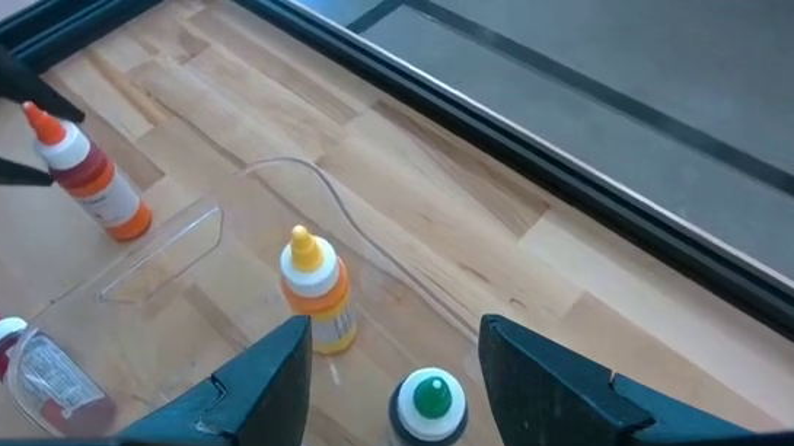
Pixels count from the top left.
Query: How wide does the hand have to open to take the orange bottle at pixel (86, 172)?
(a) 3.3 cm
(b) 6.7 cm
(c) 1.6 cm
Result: a
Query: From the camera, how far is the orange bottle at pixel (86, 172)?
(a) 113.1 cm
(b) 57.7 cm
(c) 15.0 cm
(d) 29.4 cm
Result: d
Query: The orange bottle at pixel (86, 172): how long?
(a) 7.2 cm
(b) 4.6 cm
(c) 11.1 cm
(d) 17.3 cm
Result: c
